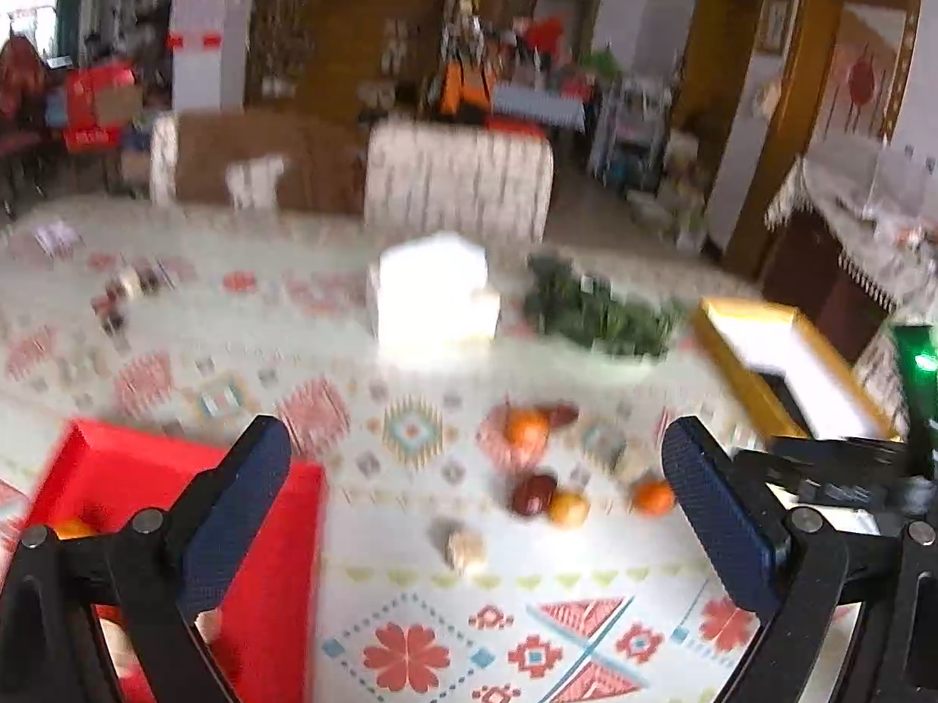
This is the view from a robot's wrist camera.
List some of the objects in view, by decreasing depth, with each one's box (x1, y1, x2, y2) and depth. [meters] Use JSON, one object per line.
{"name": "patterned covered chair", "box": [365, 122, 554, 242], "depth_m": 0.979}
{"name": "green leafy vegetable", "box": [523, 255, 686, 358], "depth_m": 0.543}
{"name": "white tissue box", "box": [367, 265, 501, 349], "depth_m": 0.491}
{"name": "orange fruit", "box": [504, 407, 551, 453], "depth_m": 0.399}
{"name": "orange fruit", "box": [632, 478, 676, 516], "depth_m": 0.347}
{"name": "yellow fruit", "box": [548, 490, 590, 528], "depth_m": 0.330}

